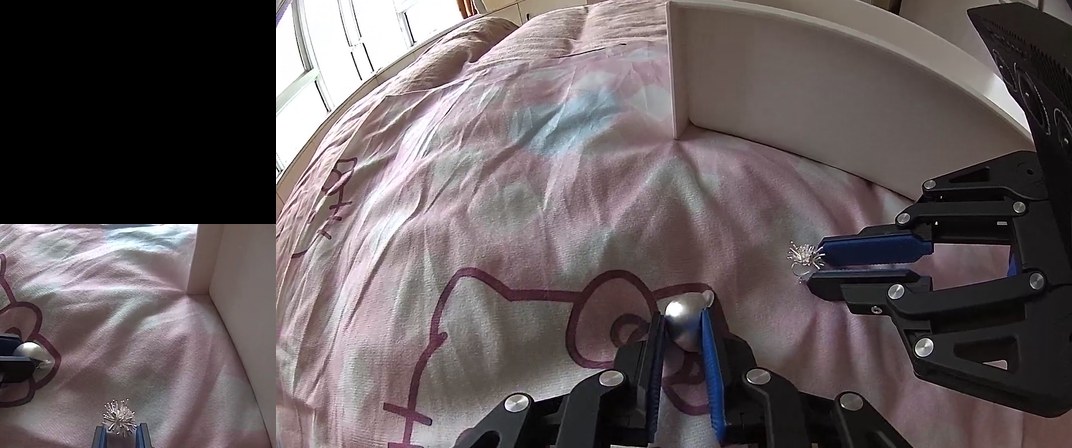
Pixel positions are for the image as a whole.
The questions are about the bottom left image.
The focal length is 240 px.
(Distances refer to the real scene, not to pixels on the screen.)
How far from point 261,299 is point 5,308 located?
0.535 feet

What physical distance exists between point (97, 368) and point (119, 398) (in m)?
0.023

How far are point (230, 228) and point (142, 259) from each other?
8.6 centimetres

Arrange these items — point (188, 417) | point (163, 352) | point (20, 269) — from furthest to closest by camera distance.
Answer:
point (20, 269)
point (163, 352)
point (188, 417)

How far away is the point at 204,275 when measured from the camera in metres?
0.185

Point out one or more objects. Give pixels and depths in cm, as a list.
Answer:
- spiky earring [119, 416]: 12.3 cm

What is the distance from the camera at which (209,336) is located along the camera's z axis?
16.3 centimetres

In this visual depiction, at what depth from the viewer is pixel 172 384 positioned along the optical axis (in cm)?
13.8

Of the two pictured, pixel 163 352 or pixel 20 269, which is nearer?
pixel 163 352

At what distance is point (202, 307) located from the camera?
18.6 cm

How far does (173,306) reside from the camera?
0.183 meters

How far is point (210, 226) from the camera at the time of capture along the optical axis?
15.1 centimetres

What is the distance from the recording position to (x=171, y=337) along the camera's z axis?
157mm

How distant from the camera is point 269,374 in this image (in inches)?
4.76

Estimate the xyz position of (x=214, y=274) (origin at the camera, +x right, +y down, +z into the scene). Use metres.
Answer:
(0.059, -0.049, 0.178)

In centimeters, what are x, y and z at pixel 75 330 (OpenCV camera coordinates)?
(-3.9, -0.4, 15.2)

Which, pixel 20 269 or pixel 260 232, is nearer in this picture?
pixel 260 232

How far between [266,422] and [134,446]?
0.262 ft
